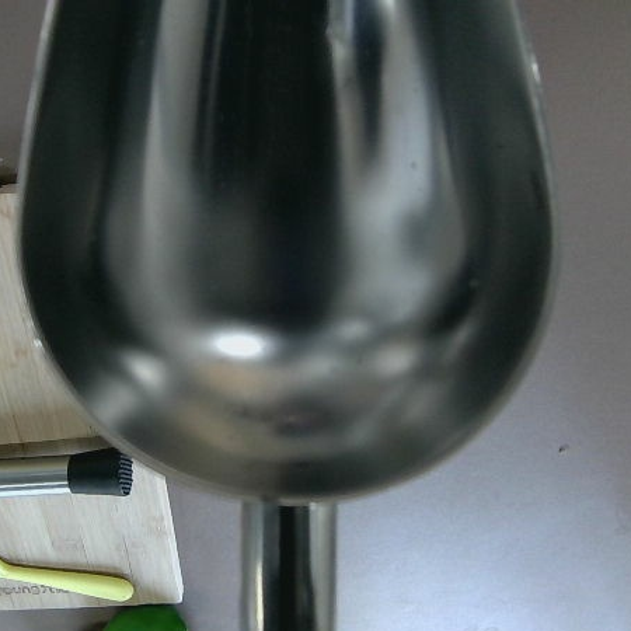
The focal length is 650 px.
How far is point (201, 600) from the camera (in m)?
0.52
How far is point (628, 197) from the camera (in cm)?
34.8
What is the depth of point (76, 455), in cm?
41.1
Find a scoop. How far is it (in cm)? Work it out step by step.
Position in the image: (288, 209)
Opposite edges: (42, 335), (533, 335)
Size in pixels = 533 - 42 = 491 px
Physical size ~ 8.9 cm
Distance = focal length * physical size / size in pixels = 650 * 8.9 / 491 = 11.8 cm
